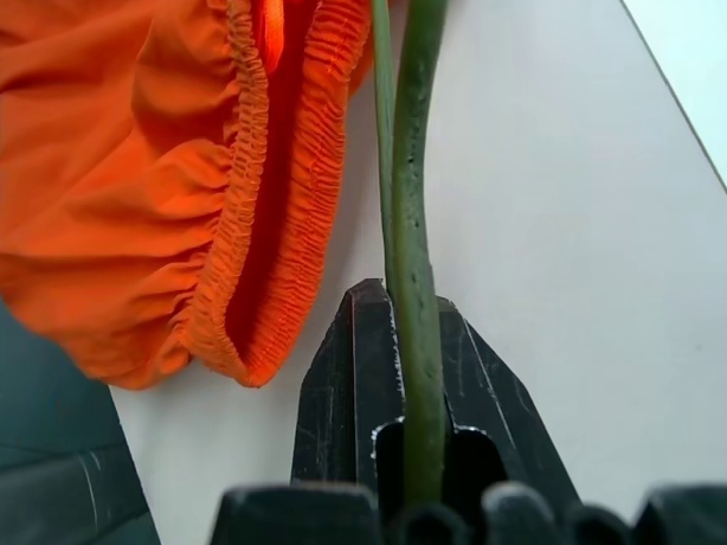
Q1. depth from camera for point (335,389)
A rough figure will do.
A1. ~6 cm

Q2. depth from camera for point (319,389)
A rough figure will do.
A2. ~6 cm

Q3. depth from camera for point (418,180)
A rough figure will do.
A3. ~6 cm

